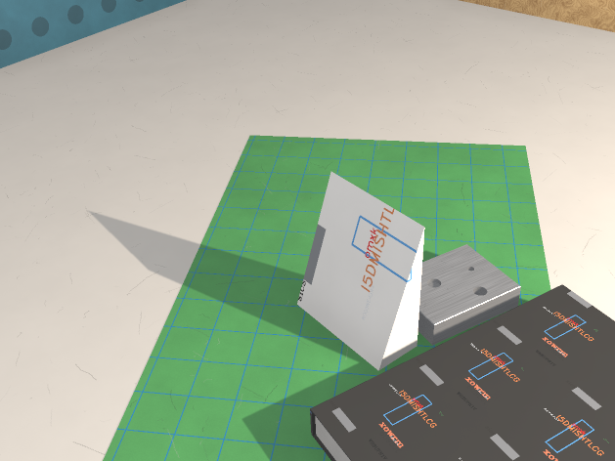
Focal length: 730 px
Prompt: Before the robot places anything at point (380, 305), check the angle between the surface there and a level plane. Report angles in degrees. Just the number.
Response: 70

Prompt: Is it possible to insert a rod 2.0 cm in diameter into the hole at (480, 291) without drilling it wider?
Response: no

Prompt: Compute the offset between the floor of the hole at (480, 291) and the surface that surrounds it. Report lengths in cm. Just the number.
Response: 0.7

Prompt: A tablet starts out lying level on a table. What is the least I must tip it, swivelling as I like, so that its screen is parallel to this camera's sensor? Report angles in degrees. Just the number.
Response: 55

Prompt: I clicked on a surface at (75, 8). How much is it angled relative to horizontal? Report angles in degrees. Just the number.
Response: 90

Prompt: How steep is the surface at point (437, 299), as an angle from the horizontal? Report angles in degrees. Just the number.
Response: 0

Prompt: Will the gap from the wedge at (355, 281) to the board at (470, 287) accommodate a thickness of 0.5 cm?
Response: yes

